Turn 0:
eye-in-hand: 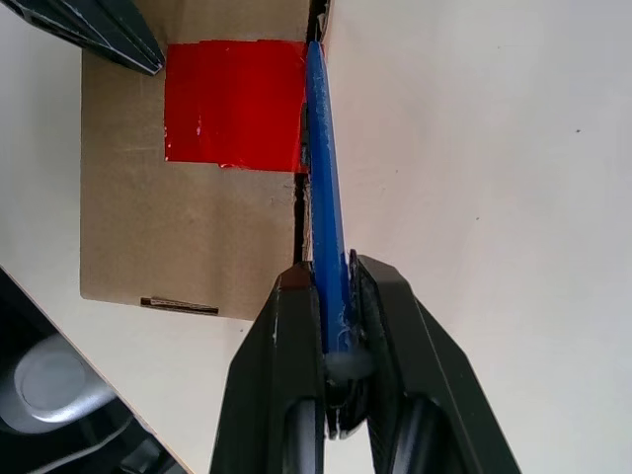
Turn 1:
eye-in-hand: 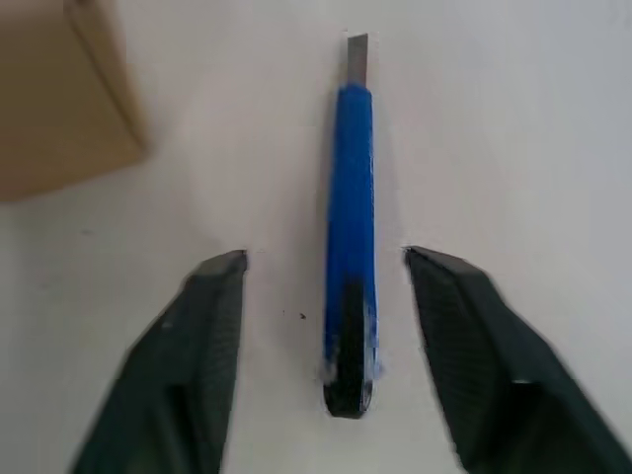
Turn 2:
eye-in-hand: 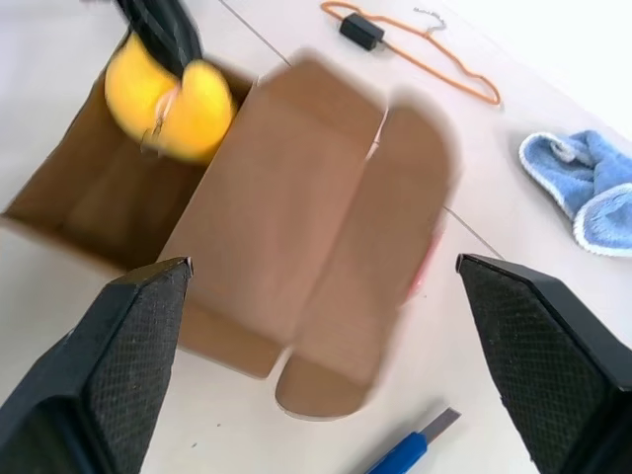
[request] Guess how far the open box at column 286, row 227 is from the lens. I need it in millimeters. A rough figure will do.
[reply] 211 millimeters
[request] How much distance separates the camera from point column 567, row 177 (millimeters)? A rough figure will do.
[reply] 452 millimeters
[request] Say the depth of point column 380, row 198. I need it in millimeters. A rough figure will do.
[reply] 222 millimeters
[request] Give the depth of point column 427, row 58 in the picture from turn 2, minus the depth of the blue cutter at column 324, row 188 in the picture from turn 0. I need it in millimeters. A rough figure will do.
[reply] 440 millimeters
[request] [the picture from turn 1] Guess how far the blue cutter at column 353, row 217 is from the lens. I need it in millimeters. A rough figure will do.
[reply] 126 millimeters
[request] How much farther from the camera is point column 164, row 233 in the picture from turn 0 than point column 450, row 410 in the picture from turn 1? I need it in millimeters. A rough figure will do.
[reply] 72 millimeters
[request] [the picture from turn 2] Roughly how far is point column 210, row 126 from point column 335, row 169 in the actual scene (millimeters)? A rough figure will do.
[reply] 78 millimeters
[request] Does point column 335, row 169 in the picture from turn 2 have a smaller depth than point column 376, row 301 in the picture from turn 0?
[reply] no
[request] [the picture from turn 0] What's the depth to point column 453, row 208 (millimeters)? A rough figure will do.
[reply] 208 millimeters
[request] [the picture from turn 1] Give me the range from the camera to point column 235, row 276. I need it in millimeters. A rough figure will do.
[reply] 89 millimeters
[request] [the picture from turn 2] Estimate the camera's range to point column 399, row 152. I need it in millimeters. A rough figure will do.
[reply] 226 millimeters
